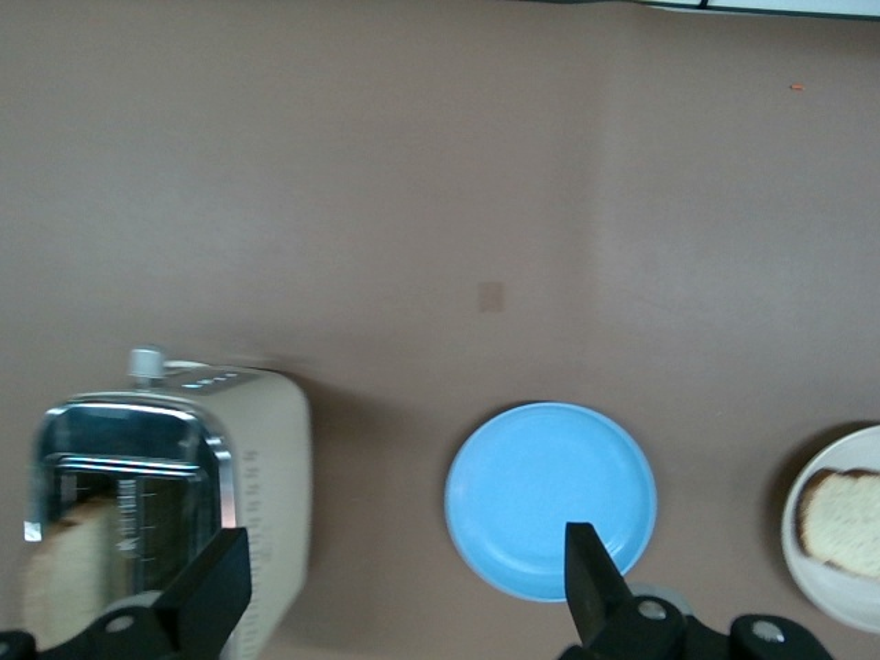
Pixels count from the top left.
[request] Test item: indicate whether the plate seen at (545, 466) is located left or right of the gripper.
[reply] Right.
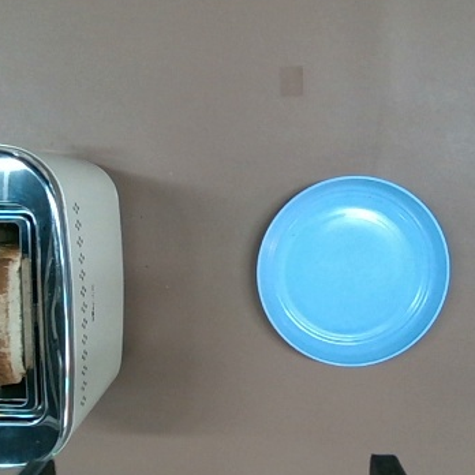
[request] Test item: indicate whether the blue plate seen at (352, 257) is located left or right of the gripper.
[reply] Right.
